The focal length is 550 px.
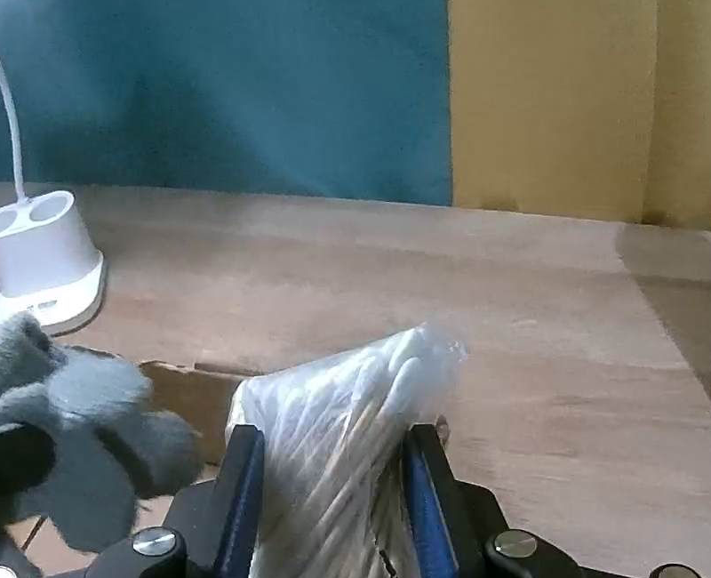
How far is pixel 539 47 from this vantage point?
341mm

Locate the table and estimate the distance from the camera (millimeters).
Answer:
[563, 337], 329 millimeters

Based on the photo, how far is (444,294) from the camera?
0.375 m

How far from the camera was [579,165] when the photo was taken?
39.8 centimetres

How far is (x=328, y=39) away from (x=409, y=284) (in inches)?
7.70

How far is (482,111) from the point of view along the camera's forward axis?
0.394 meters

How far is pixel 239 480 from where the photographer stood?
97mm

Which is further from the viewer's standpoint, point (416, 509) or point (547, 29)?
point (547, 29)

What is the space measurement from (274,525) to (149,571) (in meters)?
0.047

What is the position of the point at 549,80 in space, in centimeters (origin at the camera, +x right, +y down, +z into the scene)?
(14.0, -14.9, 35.5)

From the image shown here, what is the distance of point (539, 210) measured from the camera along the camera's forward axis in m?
0.441

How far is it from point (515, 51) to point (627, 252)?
176 mm

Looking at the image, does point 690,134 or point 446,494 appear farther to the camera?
point 690,134

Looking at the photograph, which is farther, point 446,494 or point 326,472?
point 326,472

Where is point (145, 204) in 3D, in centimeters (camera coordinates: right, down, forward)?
(-21.0, -8.5, 51.8)

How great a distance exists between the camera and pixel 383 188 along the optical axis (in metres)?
0.474

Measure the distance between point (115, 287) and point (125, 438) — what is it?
1.020 feet

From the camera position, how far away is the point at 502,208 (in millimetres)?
451
